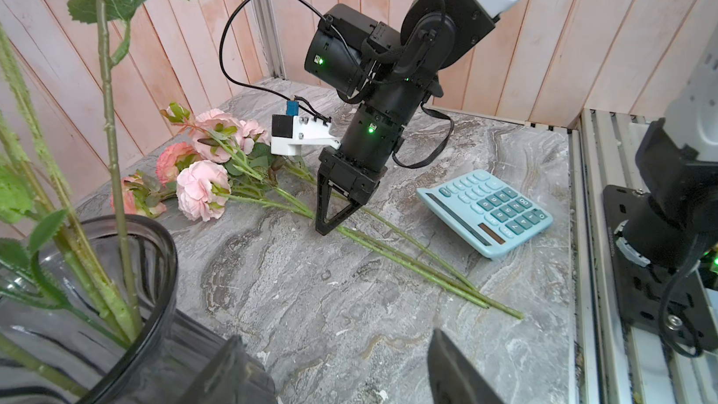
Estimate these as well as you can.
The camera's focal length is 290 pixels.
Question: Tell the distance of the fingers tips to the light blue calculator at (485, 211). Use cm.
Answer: 33.9

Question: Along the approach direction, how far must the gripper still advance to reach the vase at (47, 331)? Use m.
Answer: 0.033

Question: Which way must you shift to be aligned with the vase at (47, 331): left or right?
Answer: left

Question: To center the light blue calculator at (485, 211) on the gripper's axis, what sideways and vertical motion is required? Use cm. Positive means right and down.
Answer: [19.1, 11.9]

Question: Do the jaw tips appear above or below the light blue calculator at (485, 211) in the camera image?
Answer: below

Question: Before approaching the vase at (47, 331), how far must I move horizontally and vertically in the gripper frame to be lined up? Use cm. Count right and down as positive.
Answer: [-14.0, 3.9]

